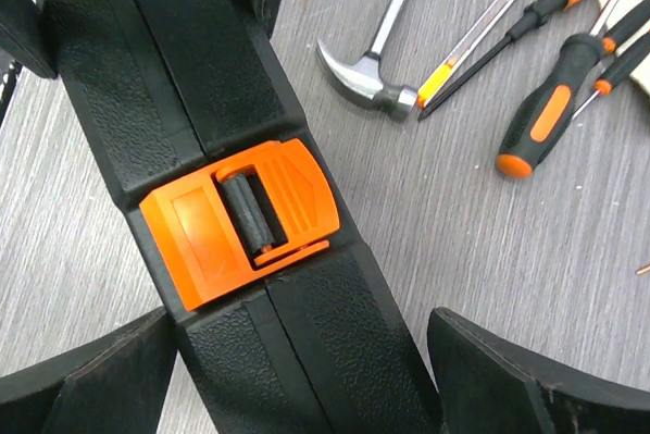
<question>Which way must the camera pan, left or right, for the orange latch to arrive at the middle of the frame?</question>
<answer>left</answer>
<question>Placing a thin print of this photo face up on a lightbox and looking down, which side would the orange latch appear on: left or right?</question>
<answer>left</answer>
